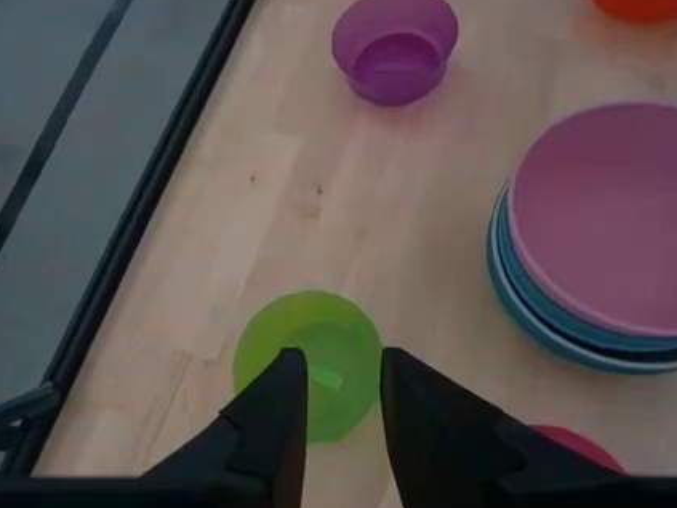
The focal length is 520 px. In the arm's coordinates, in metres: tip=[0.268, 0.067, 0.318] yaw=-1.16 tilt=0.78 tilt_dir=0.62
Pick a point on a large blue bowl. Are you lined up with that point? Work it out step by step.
Large blue bowl: pixel (583, 332)
Going straight down, the gripper lands at: (401, 474)
Offset right in the picture ≈ 0.116 m
Offset up in the picture ≈ 0.072 m
Picture right, in the arm's axes = (cos(yaw), sin(yaw)) = (cos(-1.16), sin(-1.16)) = (0.399, -0.917)
Picture up, in the arm's axes = (-sin(yaw), cos(yaw)) = (0.917, 0.399)
Move = offset right * picture right + offset up * picture up = 0.116 * (0.399, -0.917) + 0.072 * (0.917, 0.399) = (0.112, -0.078) m
New position = tip + move = (0.268, 0.067) + (0.112, -0.078) = (0.380, -0.011) m
Length of the move = sqrt(0.112^2 + (-0.078)^2) = 0.136 m
Lined up (within 0.02 m)? 0.136 >= 0.02, so no
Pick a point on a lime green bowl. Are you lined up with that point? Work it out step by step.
Lime green bowl: pixel (314, 321)
Going straight down, the gripper lands at: (401, 474)
Offset right in the picture ≈ -0.064 m
Offset up in the picture ≈ 0.125 m
Picture right, in the arm's axes = (cos(yaw), sin(yaw)) = (cos(-1.16), sin(-1.16)) = (0.399, -0.917)
Picture up, in the arm's axes = (-sin(yaw), cos(yaw)) = (0.917, 0.399)
Move = offset right * picture right + offset up * picture up = -0.064 * (0.399, -0.917) + 0.125 * (0.917, 0.399) = (0.089, 0.109) m
New position = tip + move = (0.268, 0.067) + (0.089, 0.109) = (0.357, 0.176) m
Length of the move = sqrt(0.089^2 + 0.109^2) = 0.141 m
Lined up (within 0.02 m)? 0.141 >= 0.02, so no
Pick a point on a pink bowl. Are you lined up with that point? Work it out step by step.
Pink bowl: pixel (655, 209)
Going straight down, the gripper lands at: (401, 474)
Offset right in the picture ≈ 0.189 m
Offset up in the picture ≈ 0.164 m
Picture right, in the arm's axes = (cos(yaw), sin(yaw)) = (cos(-1.16), sin(-1.16)) = (0.399, -0.917)
Picture up, in the arm's axes = (-sin(yaw), cos(yaw)) = (0.917, 0.399)
Move = offset right * picture right + offset up * picture up = 0.189 * (0.399, -0.917) + 0.164 * (0.917, 0.399) = (0.226, -0.108) m
New position = tip + move = (0.268, 0.067) + (0.226, -0.108) = (0.494, -0.041) m
Length of the move = sqrt(0.226^2 + (-0.108)^2) = 0.250 m
Lined up (within 0.02 m)? 0.250 >= 0.02, so no
